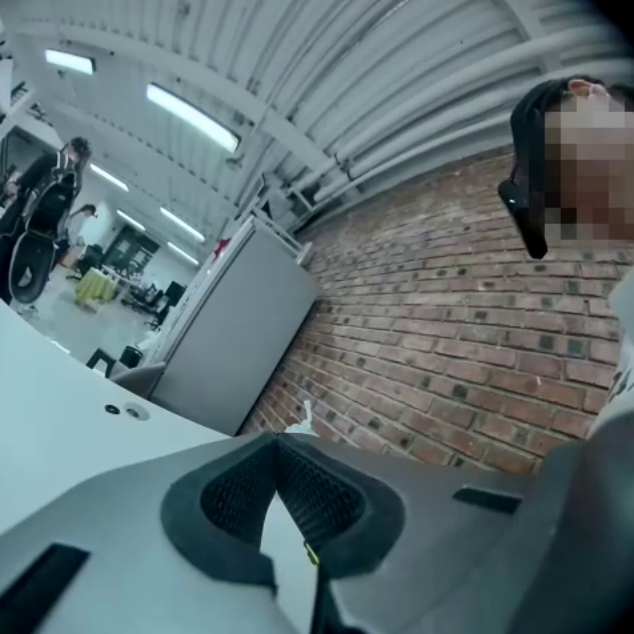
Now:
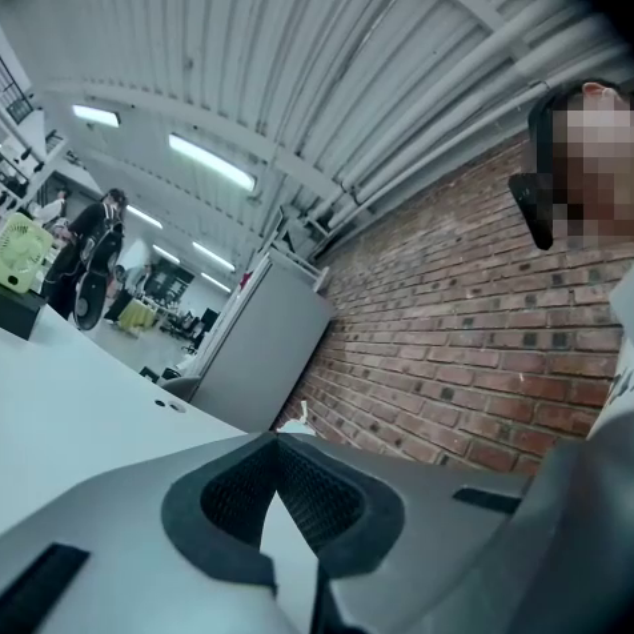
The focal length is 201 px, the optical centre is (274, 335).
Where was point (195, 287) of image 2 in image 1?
[160, 257]
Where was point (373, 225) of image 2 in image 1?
[363, 204]
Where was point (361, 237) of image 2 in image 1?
[349, 215]
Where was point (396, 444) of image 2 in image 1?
[401, 443]
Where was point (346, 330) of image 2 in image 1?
[334, 312]
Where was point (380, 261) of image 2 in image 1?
[373, 241]
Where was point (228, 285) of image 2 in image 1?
[196, 257]
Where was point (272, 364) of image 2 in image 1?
[250, 346]
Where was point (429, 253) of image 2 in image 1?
[432, 238]
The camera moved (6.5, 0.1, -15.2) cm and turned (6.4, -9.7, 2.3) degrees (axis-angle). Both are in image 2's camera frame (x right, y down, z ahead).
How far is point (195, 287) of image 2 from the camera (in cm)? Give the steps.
Same point in image 1: (160, 257)
Lens distortion: too large to triangulate
Estimated depth ≈ 414.8 cm
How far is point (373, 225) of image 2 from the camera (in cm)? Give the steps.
Same point in image 1: (363, 204)
Lens distortion: too large to triangulate
Estimated depth ≈ 157.0 cm
